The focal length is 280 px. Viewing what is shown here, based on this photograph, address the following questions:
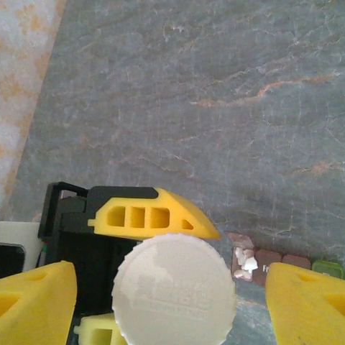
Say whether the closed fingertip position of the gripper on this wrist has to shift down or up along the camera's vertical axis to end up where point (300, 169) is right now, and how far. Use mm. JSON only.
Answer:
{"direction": "up", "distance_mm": 37}

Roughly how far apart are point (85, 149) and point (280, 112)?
1.080 ft

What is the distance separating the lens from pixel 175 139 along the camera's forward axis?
0.406m

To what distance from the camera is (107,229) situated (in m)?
0.145

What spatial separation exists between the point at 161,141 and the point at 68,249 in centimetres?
27.8

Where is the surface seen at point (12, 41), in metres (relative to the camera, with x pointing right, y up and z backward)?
(-0.324, 0.263, -0.557)

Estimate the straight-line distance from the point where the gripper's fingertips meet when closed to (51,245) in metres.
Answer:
0.090

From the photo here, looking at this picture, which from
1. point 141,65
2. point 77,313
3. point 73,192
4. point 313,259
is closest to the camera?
point 77,313

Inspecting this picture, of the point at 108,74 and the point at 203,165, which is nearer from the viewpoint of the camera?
the point at 203,165

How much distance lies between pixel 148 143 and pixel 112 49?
0.188 m

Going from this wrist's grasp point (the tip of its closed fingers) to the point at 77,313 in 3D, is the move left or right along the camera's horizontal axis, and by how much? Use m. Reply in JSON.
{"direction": "left", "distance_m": 0.049}

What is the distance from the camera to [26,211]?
1.904 ft

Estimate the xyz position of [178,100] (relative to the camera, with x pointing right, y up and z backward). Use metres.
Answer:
(0.009, 0.105, -0.407)

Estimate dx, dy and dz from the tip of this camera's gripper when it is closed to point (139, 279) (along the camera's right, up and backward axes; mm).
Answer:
(-11, -1, 0)

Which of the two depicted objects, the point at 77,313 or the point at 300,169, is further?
the point at 300,169

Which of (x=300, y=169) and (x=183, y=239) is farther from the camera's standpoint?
(x=300, y=169)

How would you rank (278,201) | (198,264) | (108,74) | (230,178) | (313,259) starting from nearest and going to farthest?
(198,264)
(313,259)
(278,201)
(230,178)
(108,74)

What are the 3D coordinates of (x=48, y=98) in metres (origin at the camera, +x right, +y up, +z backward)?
(-0.252, 0.150, -0.566)

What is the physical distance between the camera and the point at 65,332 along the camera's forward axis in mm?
86

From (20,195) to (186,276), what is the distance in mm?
601

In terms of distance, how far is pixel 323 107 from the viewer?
1.016 ft

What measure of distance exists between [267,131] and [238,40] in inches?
5.09

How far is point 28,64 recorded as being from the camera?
0.599m

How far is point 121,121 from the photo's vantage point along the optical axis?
0.461 meters

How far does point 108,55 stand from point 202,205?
12.22 inches

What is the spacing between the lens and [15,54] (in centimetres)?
57.0

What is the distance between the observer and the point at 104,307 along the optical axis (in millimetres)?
173
